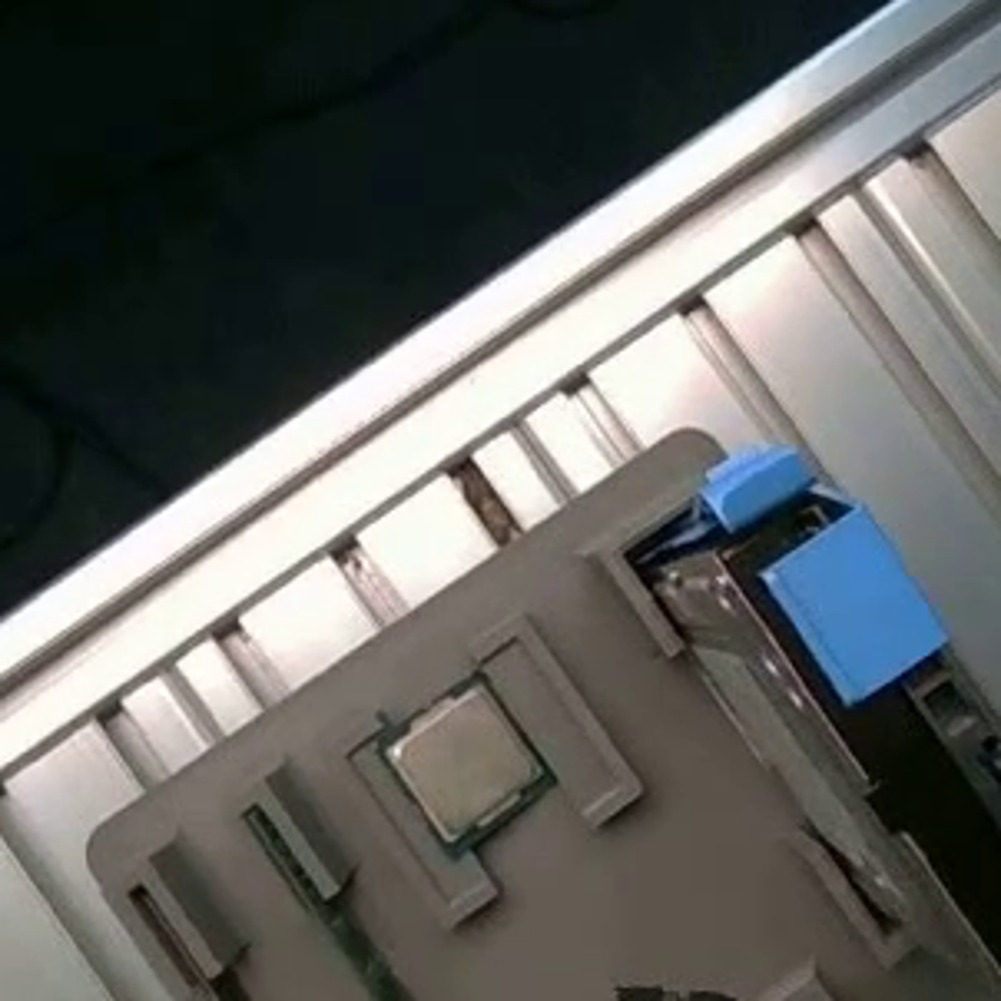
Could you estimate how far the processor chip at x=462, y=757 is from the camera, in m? approximately 0.349 m
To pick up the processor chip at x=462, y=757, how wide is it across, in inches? approximately 1.3 in
